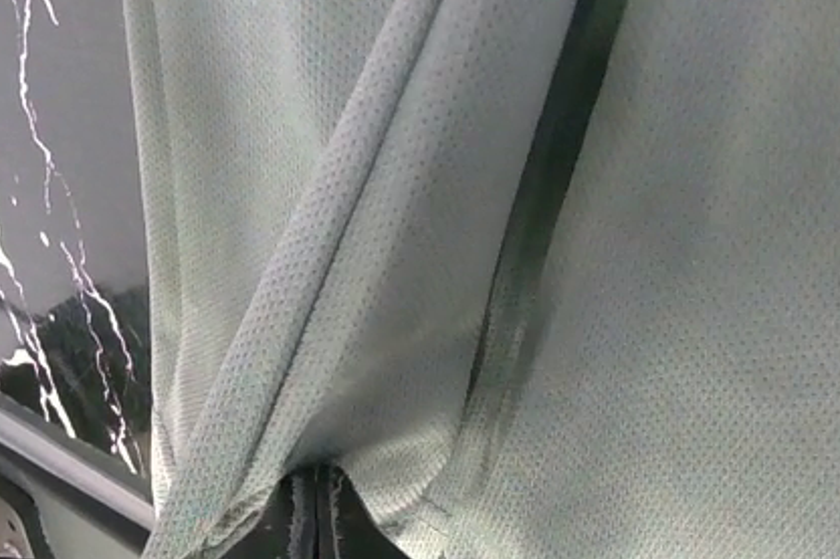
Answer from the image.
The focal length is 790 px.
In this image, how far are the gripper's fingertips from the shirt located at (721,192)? Around 8.3 cm.
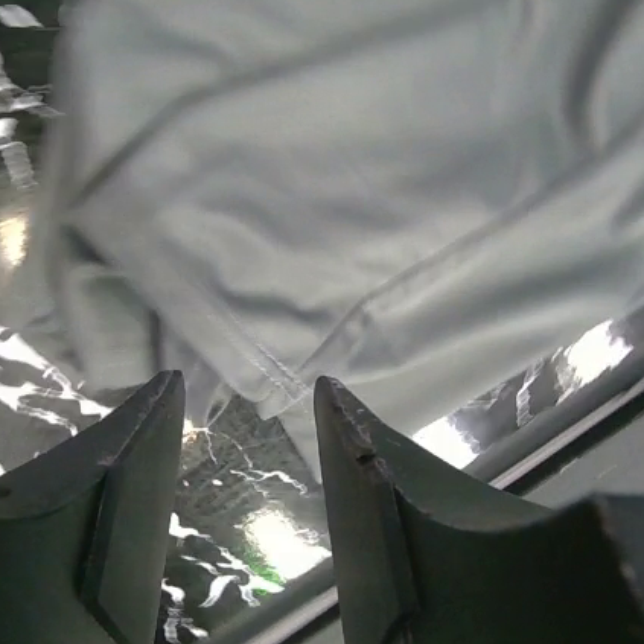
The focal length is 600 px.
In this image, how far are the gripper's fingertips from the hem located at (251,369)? Around 12.3 cm.
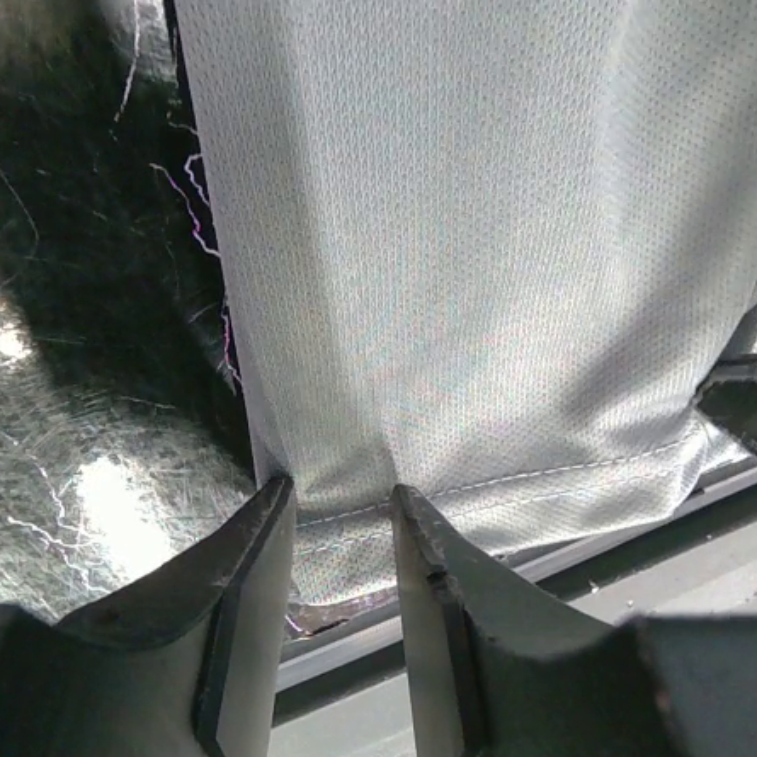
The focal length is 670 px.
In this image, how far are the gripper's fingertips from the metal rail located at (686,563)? Around 17.4 cm.
